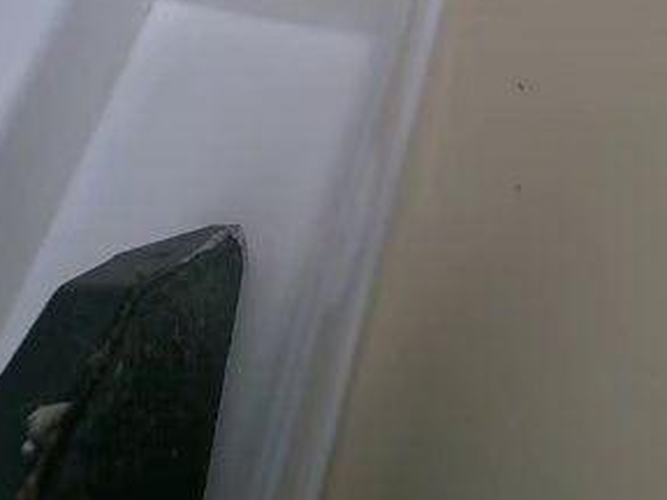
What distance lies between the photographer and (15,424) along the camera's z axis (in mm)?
68

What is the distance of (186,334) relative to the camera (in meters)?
0.084

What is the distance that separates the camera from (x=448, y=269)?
0.105 m

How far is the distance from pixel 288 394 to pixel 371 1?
51 millimetres

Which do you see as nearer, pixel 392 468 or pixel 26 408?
pixel 26 408

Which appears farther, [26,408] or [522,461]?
[522,461]

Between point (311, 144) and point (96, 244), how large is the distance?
2.7 cm

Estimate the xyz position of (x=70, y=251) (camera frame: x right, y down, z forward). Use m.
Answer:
(-0.029, 0.000, 0.109)

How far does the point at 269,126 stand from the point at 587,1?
4.6cm

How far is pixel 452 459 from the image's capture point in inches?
3.82

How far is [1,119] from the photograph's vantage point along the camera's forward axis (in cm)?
10.7

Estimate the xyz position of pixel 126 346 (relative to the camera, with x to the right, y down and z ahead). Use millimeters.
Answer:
(-15, 7, 74)

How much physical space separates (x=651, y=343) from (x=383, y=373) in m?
0.030

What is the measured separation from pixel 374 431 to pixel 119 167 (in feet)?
0.142

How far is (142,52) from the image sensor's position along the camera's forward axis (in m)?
0.120

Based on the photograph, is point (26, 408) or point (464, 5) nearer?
point (26, 408)

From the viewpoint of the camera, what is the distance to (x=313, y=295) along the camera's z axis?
3.94 inches

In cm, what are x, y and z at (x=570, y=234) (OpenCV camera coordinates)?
(2.8, -0.2, 10.6)

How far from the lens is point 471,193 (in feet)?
0.357

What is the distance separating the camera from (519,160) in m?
0.110

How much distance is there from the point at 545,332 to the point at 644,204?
0.021 m
